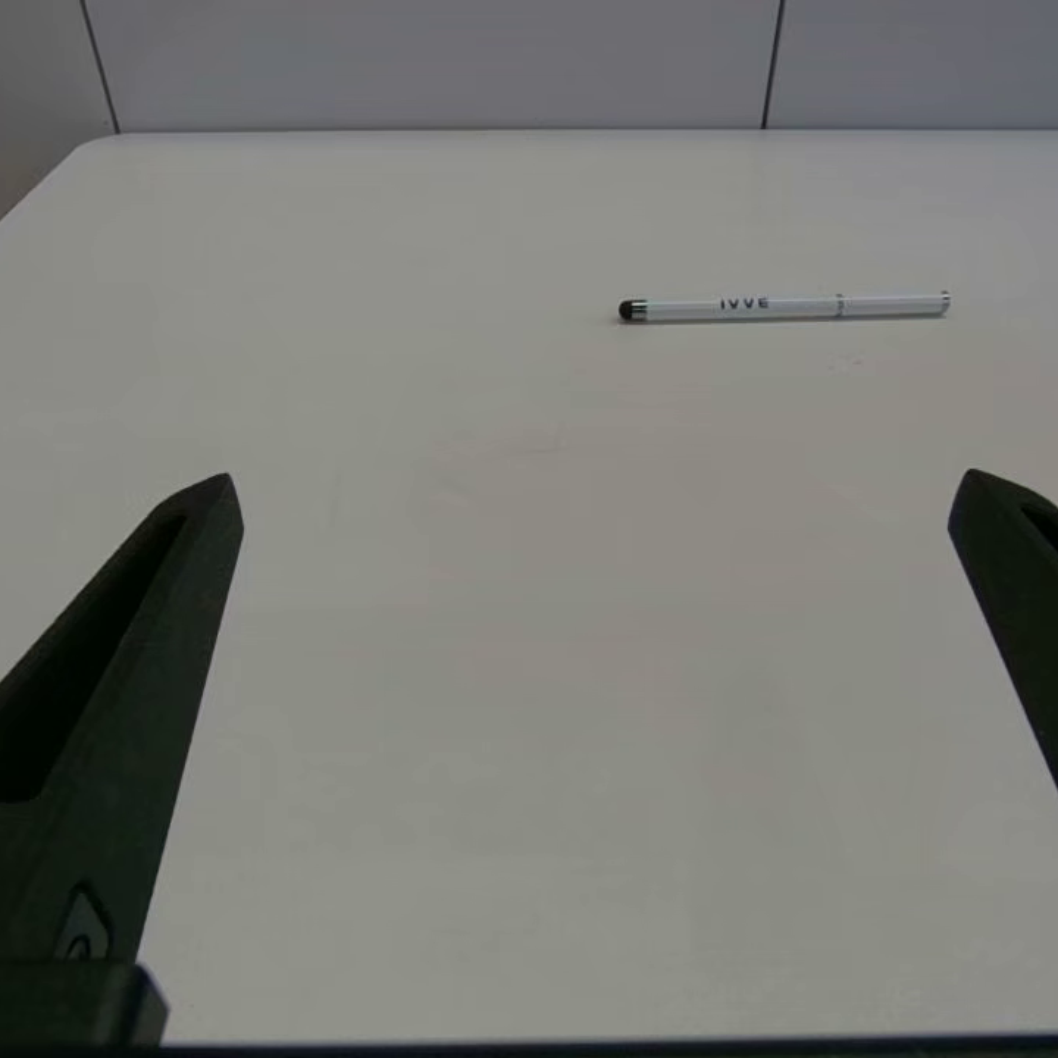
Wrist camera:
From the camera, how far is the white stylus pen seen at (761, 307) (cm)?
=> 41
